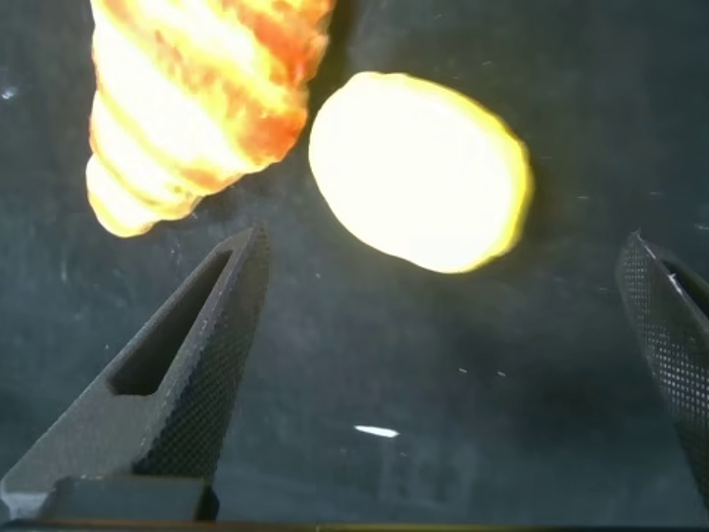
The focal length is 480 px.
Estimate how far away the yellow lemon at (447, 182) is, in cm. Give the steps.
Actual size: about 7.5 cm
Opposite edges: (312, 131), (523, 211)
Size in the image = sqrt((523 - 312)^2 + (211 - 131)^2) = 226 px
Distance from the camera = focal length * actual size / size in the image = 480 * 7.5 / 226 = 15.9 cm
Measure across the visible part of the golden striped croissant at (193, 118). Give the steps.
Actual size: about 7.8 cm
Opposite edges: (92, 118), (305, 118)
Size in the image = 305 - 92 = 213 px
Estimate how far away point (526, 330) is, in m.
0.221
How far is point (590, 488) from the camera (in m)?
0.249
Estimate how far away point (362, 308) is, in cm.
22.9
